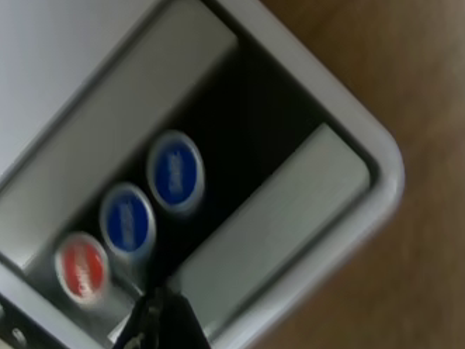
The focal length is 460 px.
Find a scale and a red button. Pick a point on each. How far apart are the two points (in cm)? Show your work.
Scale: at (3, 73), depth ~ 8.9 cm
Red button: at (83, 270), depth ~ 9.6 cm
Offset across the image ~ 4.3 cm
Depth offset = 9.6 - 8.9 = 0.7 cm
Straight-line distance = sqrt(offset across the image**2 + depth offset**2) = sqrt(4.3**2 + 0.7**2) = 4.4 cm
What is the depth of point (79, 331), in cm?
9.9
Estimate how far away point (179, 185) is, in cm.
9.2
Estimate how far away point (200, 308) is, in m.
0.10
